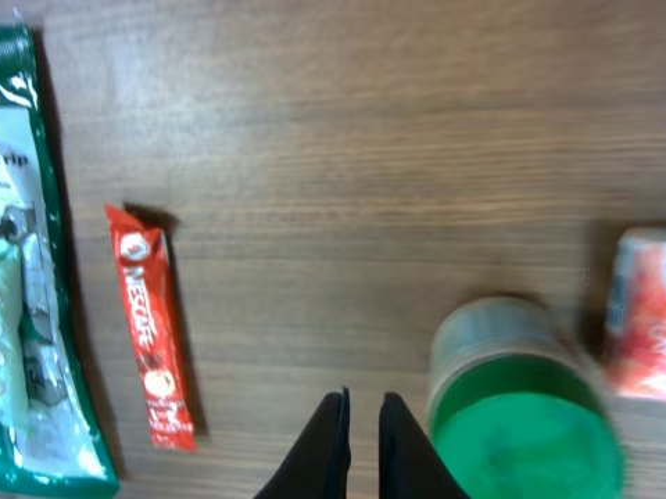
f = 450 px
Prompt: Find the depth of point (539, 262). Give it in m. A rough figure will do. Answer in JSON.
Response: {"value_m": 0.21}

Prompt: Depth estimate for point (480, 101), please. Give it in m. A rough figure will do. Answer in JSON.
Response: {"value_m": 0.19}

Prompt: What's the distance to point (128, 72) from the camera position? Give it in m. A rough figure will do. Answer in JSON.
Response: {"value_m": 0.23}

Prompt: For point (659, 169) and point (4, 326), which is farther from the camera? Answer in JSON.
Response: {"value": "point (4, 326)"}

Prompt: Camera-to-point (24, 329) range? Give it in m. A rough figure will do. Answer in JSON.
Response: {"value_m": 0.28}

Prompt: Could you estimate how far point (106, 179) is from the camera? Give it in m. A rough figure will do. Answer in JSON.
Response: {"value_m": 0.25}

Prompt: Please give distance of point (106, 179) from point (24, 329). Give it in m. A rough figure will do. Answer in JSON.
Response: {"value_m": 0.11}

